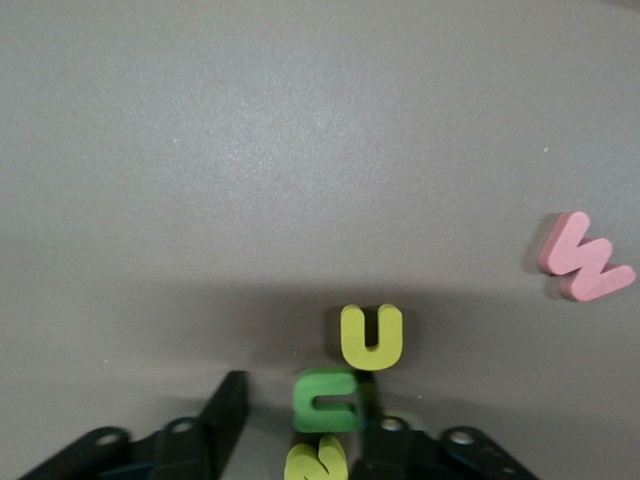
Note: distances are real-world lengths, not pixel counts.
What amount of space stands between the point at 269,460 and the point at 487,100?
16.7cm

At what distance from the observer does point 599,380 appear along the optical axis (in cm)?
15.5

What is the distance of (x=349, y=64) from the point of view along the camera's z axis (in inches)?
5.83

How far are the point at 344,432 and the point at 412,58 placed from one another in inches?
5.88

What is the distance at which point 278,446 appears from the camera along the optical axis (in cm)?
15.5

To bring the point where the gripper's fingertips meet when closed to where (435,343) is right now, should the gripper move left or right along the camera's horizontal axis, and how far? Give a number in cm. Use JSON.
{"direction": "right", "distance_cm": 5.5}

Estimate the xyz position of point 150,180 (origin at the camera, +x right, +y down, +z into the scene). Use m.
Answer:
(-0.067, -0.025, 0.149)

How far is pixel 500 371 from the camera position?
15.4 cm

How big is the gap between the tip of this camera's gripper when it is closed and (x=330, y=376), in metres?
0.024

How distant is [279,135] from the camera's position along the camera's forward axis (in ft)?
0.489

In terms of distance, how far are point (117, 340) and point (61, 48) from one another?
0.114m

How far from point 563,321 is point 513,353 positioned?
2.4 cm

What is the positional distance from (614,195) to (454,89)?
2.99 inches

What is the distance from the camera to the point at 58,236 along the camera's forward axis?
5.90 inches

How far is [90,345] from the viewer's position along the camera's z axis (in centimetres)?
15.2

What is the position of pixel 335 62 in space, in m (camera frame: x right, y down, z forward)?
(0.005, -0.070, 0.148)

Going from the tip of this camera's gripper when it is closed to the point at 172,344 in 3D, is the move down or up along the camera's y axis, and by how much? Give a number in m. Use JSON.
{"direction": "up", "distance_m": 0.023}

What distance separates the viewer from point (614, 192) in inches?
5.96

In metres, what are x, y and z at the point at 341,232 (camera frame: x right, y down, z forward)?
(0.007, -0.005, 0.151)

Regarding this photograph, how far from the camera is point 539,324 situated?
15.4 centimetres

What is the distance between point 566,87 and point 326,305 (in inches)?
4.97

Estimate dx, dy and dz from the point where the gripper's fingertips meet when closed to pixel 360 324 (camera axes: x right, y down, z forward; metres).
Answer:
(0.024, -0.032, -0.018)
